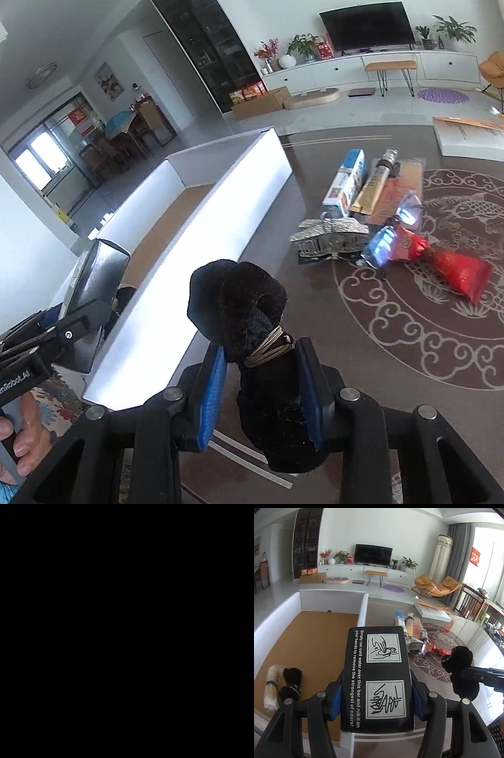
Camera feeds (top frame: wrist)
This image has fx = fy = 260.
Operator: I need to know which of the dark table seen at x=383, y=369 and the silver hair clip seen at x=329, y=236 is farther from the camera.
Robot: The silver hair clip
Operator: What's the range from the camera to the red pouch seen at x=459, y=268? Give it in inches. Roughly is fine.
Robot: 8 inches
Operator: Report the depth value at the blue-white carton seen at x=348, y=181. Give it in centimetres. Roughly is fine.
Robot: 34 centimetres
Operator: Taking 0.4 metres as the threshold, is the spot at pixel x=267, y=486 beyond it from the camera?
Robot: No
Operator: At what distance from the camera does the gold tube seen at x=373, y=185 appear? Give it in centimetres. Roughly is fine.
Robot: 33 centimetres
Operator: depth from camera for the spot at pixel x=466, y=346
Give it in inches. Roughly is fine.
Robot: 7 inches
